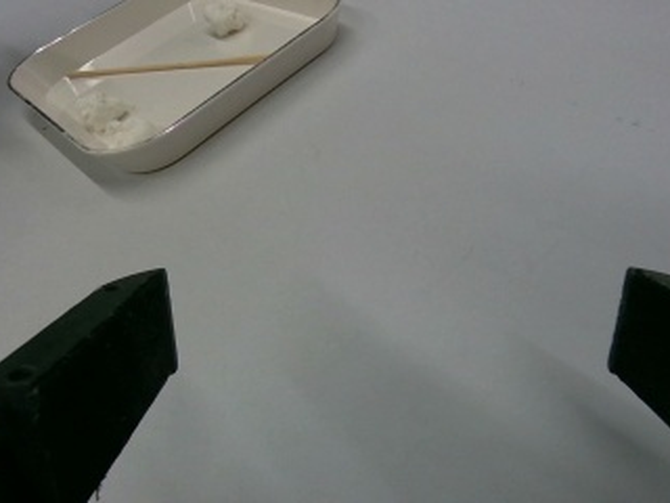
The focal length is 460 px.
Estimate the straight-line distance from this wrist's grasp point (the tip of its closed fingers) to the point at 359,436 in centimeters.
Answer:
4.1

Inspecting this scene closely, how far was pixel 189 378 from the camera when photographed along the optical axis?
135 millimetres

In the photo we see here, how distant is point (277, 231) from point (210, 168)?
2.06 inches

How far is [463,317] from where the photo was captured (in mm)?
127

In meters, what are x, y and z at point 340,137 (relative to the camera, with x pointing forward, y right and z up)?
(0.188, 0.002, 0.047)

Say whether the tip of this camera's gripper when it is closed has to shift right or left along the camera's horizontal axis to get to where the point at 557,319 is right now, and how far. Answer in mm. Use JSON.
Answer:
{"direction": "right", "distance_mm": 48}

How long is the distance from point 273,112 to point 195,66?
71mm

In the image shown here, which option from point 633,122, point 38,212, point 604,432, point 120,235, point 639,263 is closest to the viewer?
point 604,432

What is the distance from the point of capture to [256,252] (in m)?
0.16

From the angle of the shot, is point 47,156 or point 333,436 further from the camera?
point 47,156

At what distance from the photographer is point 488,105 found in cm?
18.0

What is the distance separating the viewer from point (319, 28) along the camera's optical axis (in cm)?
21.6

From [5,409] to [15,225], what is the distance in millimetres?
179

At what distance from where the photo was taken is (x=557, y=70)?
185mm

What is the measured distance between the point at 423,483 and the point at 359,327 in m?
0.04

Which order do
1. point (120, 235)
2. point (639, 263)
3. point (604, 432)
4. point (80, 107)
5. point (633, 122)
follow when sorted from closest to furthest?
point (604, 432)
point (639, 263)
point (633, 122)
point (120, 235)
point (80, 107)

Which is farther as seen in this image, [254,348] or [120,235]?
[120,235]

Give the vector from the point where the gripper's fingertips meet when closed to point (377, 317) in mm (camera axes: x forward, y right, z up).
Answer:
(21, 0, -13)

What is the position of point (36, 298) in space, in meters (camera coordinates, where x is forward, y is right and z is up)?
(0.169, -0.109, -0.017)

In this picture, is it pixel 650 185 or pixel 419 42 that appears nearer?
pixel 650 185

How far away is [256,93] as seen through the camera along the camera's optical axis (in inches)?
8.33

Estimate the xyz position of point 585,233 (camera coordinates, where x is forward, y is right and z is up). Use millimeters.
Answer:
(135, 76, 5)

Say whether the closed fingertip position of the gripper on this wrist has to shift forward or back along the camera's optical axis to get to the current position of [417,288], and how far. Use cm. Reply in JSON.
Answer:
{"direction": "forward", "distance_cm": 2.4}

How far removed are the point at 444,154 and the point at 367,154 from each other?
0.03m

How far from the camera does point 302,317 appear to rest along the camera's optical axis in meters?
0.14

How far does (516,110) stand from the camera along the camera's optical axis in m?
0.17

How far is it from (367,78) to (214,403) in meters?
0.15
